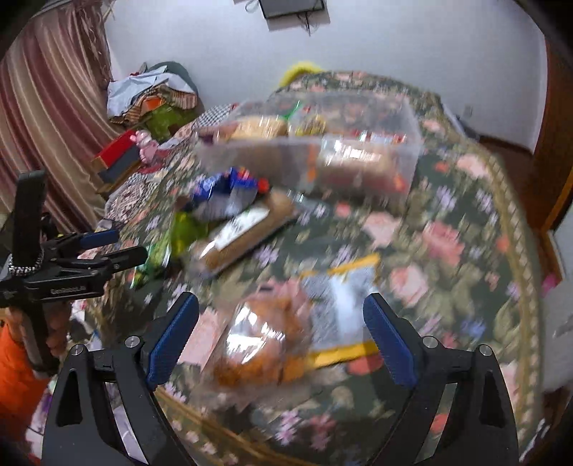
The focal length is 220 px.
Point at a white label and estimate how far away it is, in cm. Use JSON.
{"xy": [245, 220], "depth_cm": 20.5}
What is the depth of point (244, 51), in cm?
115.3
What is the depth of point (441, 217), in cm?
19.2
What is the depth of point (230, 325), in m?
0.13
